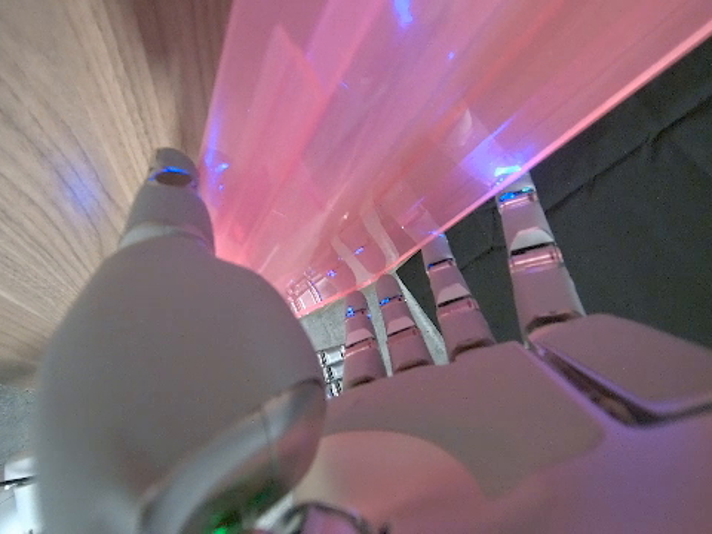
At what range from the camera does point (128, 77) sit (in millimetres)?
144

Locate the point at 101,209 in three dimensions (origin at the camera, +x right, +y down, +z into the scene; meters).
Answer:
(-0.166, -0.034, 0.202)

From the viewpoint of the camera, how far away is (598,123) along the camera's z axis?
0.515m

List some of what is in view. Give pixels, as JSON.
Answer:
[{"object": "pink case", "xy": [416, 103]}]

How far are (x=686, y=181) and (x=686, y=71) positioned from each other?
0.123 m

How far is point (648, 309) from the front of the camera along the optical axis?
564 millimetres

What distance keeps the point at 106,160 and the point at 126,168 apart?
12 millimetres

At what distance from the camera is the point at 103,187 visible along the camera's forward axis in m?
0.189

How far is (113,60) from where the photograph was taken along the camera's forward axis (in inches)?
5.34

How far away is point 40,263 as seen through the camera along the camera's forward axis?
0.706 ft

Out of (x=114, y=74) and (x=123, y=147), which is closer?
(x=114, y=74)

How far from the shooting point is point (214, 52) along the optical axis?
0.509 ft

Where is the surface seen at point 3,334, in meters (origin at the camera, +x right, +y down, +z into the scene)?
(-0.320, 0.056, 0.269)

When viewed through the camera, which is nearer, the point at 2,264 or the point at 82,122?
the point at 82,122

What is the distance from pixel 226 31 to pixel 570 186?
589mm

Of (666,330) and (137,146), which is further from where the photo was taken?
(666,330)

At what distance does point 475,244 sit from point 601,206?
0.826 feet

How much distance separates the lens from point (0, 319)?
0.248 metres
